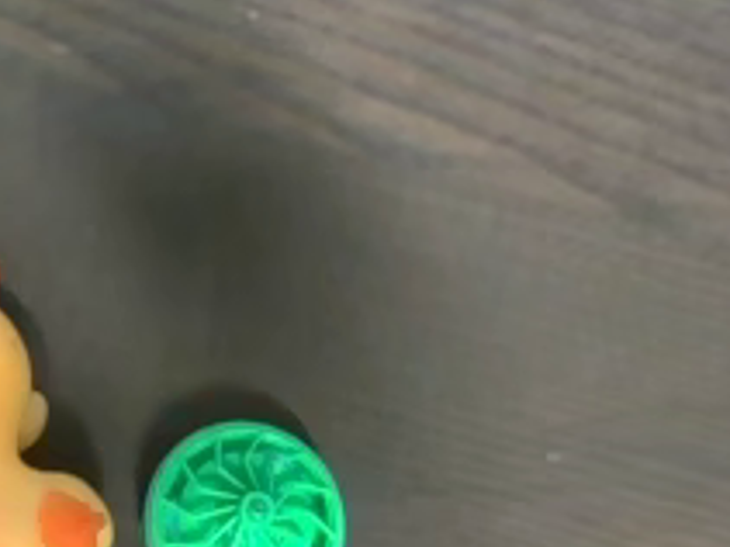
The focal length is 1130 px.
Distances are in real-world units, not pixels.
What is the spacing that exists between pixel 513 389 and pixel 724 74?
14.1 cm

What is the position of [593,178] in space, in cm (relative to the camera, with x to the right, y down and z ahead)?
(6.9, -2.9, 38.4)

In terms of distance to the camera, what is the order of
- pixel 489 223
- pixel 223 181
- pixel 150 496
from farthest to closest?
1. pixel 489 223
2. pixel 223 181
3. pixel 150 496

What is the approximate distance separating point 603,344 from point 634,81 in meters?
0.095

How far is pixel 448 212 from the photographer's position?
1.193ft

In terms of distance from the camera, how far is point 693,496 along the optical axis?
1.157 ft

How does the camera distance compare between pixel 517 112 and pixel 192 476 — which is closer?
pixel 192 476

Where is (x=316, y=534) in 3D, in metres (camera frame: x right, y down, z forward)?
(-0.013, 0.066, 0.286)

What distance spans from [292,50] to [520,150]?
7.9 centimetres

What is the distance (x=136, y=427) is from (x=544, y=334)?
0.128 m

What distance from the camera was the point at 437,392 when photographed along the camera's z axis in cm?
34.0

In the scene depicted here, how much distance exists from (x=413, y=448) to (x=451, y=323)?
0.041 meters

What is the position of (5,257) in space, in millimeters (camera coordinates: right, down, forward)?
(-104, -5, 315)

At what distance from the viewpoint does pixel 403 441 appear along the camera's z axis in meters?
0.331

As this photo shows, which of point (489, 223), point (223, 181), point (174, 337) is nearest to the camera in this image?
point (174, 337)

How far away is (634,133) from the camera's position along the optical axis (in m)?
0.395

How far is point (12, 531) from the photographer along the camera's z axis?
0.795 ft

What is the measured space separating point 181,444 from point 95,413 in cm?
3.3

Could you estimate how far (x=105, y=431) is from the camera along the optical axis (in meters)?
0.305

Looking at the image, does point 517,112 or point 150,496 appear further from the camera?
point 517,112

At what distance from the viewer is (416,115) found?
0.373 metres

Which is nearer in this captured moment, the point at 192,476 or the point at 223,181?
the point at 192,476

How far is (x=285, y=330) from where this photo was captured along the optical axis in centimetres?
33.3
